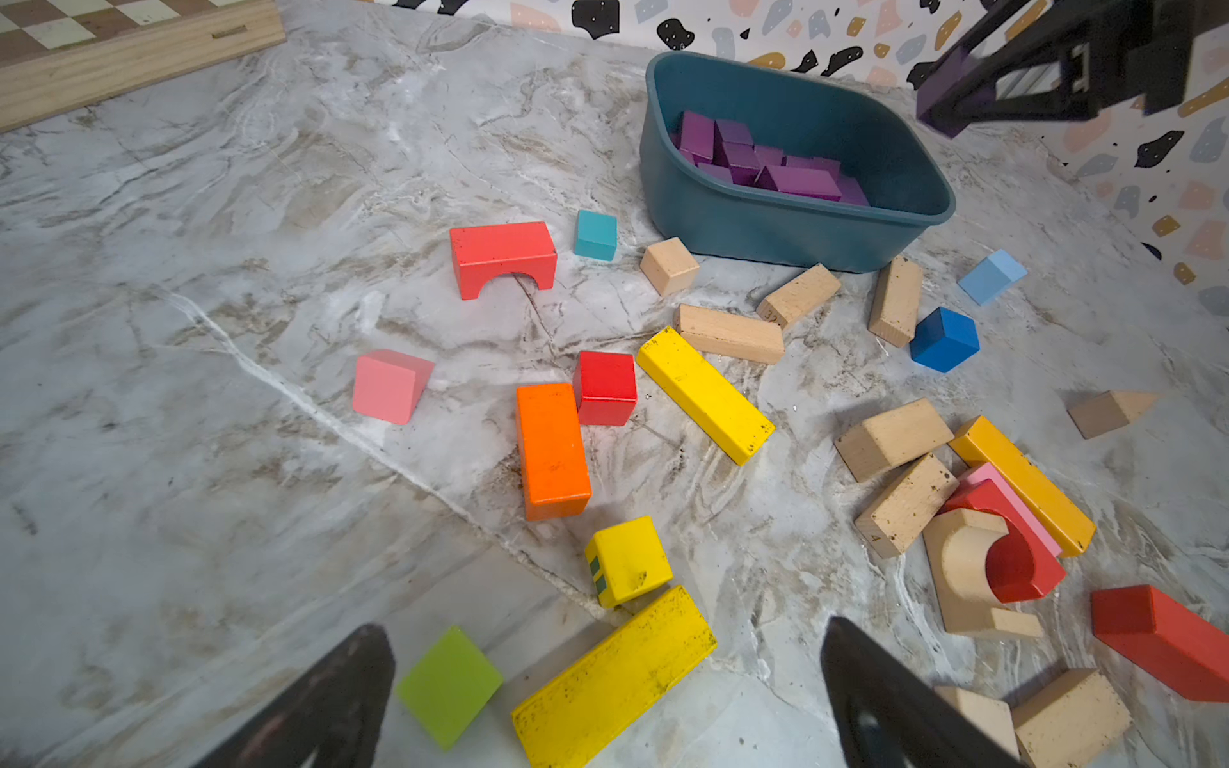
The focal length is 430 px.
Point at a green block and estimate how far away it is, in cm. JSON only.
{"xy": [454, 681], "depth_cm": 16.9}
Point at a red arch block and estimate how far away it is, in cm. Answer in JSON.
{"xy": [501, 249], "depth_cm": 24.9}
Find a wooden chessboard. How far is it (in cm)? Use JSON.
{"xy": [151, 41], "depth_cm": 28.2}
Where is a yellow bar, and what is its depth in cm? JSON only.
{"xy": [608, 689], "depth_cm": 17.5}
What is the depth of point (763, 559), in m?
0.231
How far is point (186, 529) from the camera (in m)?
0.178
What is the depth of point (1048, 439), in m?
0.325
